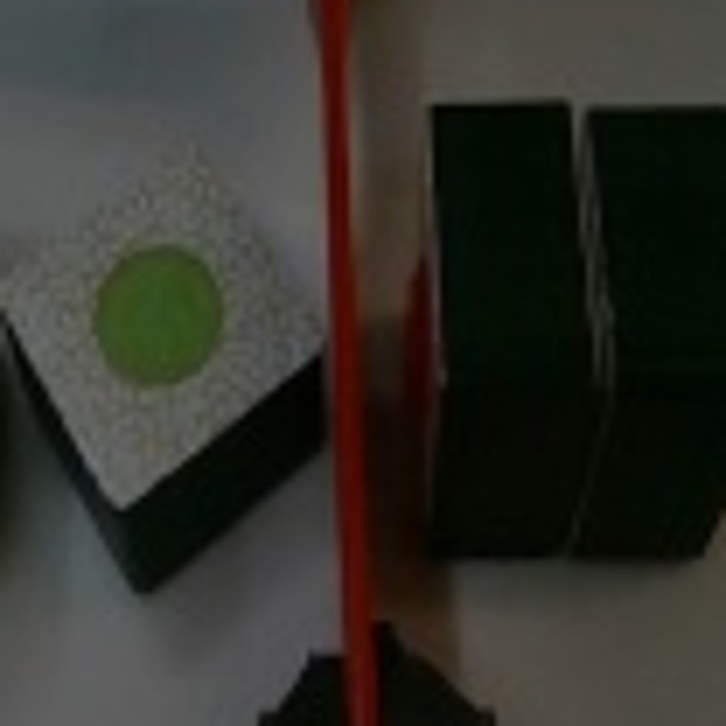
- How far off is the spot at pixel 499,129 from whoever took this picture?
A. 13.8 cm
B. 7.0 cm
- A
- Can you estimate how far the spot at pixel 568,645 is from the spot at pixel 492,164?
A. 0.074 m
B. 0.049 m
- B
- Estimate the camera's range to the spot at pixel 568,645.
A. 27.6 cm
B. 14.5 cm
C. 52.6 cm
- B
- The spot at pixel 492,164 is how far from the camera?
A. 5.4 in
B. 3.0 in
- A
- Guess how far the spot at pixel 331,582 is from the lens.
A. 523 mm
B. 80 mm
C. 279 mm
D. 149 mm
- D
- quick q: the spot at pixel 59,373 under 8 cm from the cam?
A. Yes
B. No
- B
